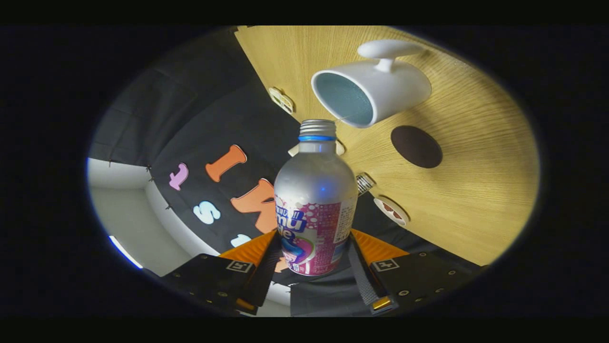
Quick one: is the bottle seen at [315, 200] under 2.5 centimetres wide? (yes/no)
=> No
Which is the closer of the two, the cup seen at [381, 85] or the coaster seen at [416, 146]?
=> The cup
